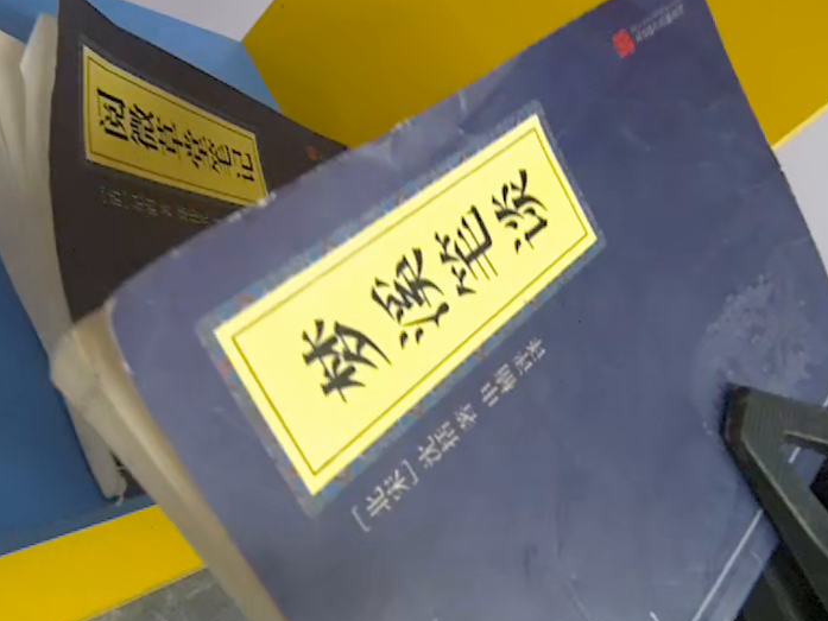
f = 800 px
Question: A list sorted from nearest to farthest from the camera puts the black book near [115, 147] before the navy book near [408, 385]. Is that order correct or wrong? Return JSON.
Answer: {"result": "wrong"}

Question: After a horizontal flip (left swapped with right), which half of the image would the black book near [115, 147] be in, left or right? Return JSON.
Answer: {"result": "right"}

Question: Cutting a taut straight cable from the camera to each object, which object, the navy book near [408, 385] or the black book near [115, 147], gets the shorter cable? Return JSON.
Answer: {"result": "the navy book"}

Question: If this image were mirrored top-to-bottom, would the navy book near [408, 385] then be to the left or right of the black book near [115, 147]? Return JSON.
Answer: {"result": "right"}

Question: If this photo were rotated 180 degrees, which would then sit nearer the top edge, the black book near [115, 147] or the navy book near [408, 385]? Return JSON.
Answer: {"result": "the navy book"}

